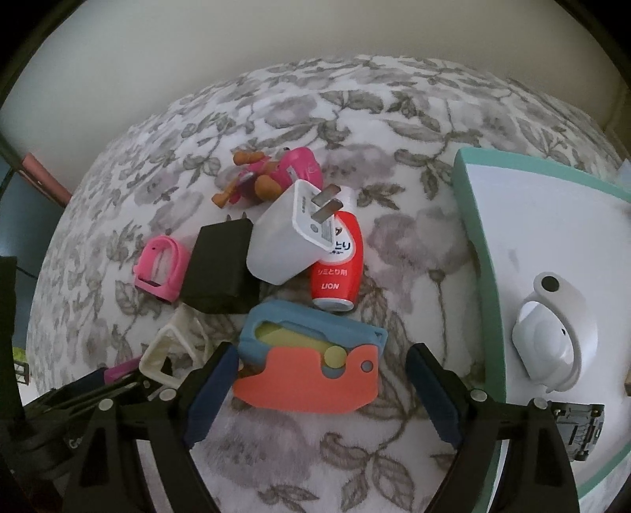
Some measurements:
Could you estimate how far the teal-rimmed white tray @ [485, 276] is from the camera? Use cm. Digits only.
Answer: 9.8
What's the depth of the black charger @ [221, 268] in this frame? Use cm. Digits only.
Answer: 12.1
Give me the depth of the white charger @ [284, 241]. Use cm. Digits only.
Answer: 10.6
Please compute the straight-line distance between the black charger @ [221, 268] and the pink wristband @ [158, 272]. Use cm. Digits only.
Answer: 9.3
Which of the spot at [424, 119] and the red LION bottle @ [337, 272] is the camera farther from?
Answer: spot at [424, 119]
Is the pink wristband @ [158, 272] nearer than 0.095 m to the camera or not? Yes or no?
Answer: no
